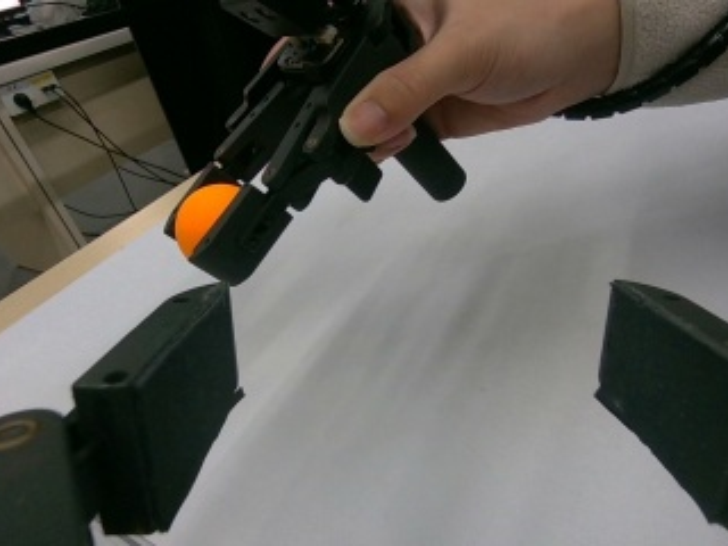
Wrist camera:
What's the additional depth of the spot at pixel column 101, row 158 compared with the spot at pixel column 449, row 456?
42.5 inches more distance.
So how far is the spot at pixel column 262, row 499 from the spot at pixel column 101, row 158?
They're about 52.0 inches apart.
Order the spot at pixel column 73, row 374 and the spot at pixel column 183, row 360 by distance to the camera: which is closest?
The spot at pixel column 183, row 360, I think.
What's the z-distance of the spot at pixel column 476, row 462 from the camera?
The spot at pixel column 476, row 462 sits about 8.7 inches away.
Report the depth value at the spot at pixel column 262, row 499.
Approximately 8.9 inches.
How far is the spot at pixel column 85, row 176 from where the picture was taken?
It's roughly 50.7 inches from the lens.
